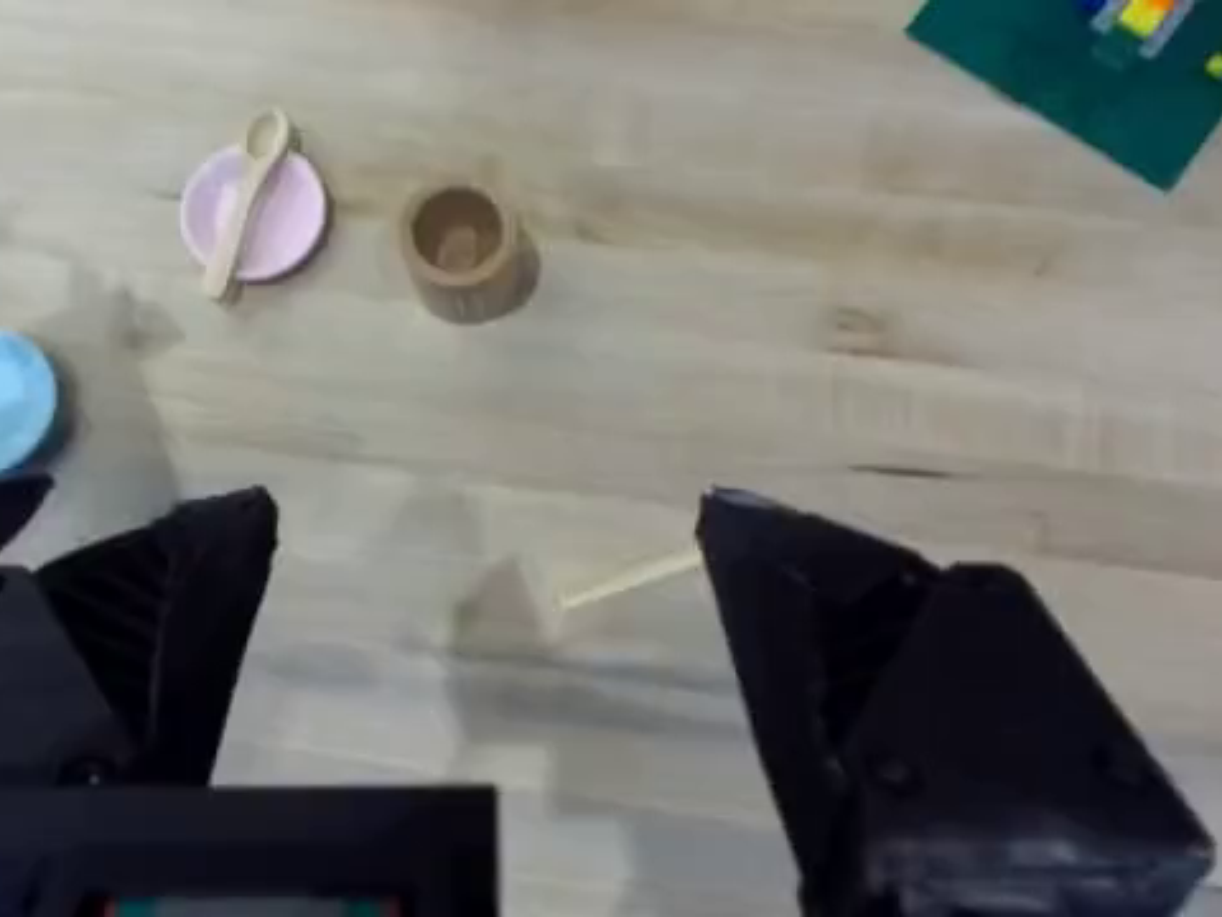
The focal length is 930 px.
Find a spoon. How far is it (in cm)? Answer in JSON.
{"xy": [271, 128], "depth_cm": 50.7}
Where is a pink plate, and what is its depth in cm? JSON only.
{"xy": [294, 207], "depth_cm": 50.4}
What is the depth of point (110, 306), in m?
0.507
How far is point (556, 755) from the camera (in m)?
0.452
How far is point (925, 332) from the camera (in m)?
0.478
